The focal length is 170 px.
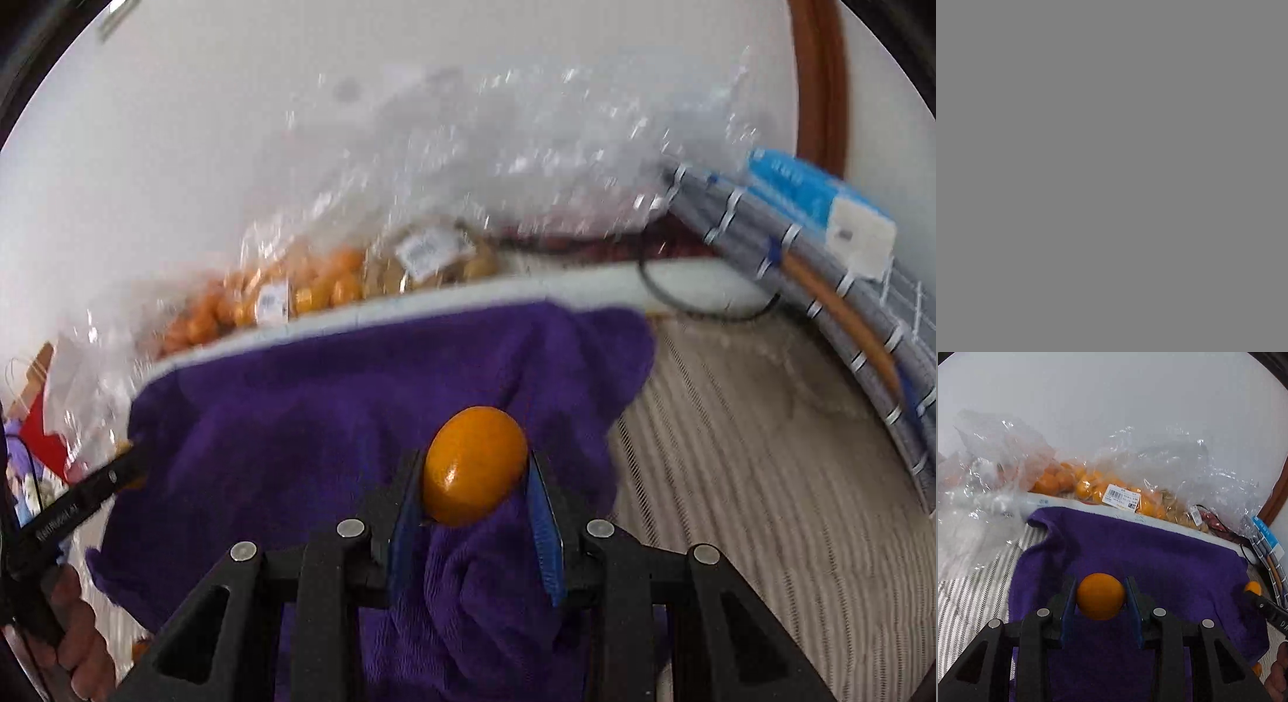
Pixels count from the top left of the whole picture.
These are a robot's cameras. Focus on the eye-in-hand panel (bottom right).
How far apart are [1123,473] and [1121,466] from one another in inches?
0.63

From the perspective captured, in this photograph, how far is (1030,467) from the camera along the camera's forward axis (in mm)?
187

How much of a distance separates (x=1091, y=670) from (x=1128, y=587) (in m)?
0.084

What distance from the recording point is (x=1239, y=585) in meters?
0.220

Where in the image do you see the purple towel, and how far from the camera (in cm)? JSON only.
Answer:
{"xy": [1170, 562], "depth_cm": 22.5}

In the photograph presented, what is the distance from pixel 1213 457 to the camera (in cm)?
34.1

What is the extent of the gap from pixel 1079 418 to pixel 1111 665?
37.0cm

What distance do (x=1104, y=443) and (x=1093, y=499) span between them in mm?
123

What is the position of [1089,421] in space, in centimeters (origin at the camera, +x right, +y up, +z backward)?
(-4.1, 20.5, -27.1)

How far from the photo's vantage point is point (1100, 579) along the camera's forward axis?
0.356ft

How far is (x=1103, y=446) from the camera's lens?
0.298 m

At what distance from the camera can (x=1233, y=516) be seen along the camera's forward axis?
0.319 m

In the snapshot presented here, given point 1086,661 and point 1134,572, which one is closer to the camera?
point 1086,661

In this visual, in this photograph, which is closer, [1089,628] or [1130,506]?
[1089,628]

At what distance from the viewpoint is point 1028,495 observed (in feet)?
0.629

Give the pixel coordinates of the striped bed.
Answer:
[942,607]

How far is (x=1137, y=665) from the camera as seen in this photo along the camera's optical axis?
111 mm

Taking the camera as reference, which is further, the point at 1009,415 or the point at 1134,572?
the point at 1009,415

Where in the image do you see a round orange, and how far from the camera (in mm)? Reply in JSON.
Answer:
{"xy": [1100, 596], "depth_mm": 98}

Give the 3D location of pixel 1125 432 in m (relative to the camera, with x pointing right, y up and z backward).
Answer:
(0.027, 0.188, -0.291)
